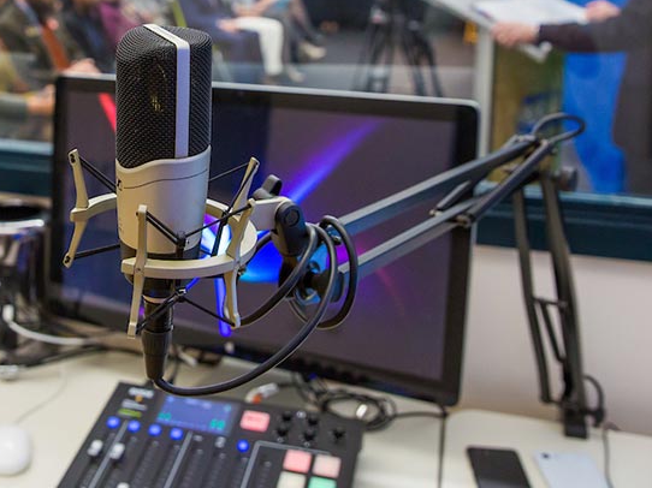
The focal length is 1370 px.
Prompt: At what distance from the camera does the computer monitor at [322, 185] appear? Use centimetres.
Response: about 194.6 cm

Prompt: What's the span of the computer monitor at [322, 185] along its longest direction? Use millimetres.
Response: about 599 mm

